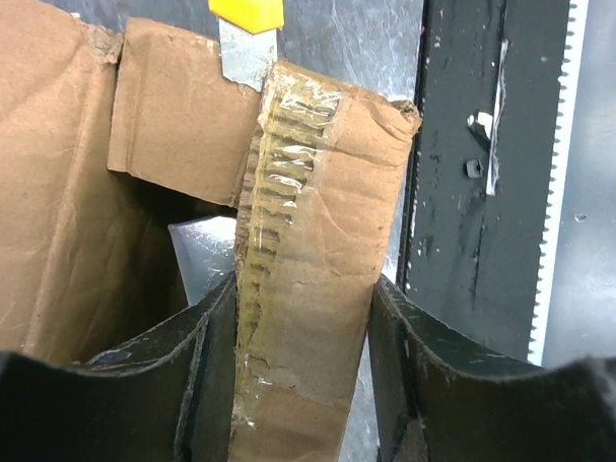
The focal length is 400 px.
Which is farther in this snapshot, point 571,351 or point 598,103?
point 571,351

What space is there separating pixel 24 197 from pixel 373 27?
0.295 m

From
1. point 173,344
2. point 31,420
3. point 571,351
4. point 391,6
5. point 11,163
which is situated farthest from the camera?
point 571,351

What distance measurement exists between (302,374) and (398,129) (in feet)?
0.276

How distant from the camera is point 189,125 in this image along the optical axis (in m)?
0.132

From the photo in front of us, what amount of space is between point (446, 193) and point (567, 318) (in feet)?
0.519

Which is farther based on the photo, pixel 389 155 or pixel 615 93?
pixel 615 93

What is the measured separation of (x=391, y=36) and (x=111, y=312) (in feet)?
0.967

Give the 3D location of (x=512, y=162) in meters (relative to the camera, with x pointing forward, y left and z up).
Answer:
(0.335, -0.174, 0.058)

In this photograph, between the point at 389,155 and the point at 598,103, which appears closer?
the point at 389,155

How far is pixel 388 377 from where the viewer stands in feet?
0.330

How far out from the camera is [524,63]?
0.326 meters

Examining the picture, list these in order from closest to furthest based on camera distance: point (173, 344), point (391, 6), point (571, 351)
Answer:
1. point (173, 344)
2. point (391, 6)
3. point (571, 351)

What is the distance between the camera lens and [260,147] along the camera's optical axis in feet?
0.398

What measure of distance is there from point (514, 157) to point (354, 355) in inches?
10.95

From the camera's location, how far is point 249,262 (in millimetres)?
126

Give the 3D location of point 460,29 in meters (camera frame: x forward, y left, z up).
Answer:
(0.325, -0.126, 0.166)

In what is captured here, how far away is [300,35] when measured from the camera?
328 mm

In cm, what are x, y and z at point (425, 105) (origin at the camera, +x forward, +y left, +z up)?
(33.2, -9.9, 10.6)

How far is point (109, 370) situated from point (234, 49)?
3.92 inches

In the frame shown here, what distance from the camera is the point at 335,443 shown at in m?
0.134

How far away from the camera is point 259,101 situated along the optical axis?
12.8 centimetres

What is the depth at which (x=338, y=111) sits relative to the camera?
0.121 metres
